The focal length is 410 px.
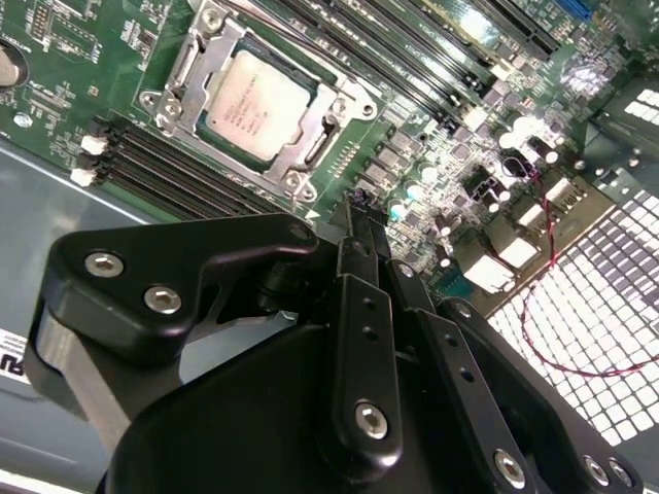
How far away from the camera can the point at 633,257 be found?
0.170 m

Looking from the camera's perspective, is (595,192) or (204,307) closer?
(204,307)

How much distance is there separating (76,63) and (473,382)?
22.1 cm

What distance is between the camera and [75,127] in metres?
0.212

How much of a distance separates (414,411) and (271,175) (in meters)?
0.160

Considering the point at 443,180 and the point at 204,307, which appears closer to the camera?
the point at 204,307

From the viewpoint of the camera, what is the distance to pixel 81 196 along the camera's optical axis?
0.731 feet

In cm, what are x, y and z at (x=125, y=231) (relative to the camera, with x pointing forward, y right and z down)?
(8.1, -4.1, -0.3)

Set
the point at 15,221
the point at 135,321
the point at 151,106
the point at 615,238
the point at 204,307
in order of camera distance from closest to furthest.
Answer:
the point at 135,321 → the point at 204,307 → the point at 615,238 → the point at 151,106 → the point at 15,221

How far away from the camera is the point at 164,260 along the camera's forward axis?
79 mm

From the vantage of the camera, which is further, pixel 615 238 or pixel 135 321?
pixel 615 238

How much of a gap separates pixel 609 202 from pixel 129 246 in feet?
0.675

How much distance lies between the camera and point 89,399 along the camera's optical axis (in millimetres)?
68

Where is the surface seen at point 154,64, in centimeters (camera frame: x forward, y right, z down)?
(19.4, -8.3, -8.7)

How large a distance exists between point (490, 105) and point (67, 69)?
202 millimetres

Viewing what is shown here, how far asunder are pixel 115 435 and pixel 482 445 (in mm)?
59

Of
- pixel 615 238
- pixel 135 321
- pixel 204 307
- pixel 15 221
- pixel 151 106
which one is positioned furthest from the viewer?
pixel 15 221

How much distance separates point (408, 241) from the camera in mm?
244

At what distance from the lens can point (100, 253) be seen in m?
0.073

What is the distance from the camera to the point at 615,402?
0.150m

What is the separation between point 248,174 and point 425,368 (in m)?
0.163

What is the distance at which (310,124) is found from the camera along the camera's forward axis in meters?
0.200

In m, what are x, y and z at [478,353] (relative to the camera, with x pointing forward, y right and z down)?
(0.106, 0.039, 0.028)
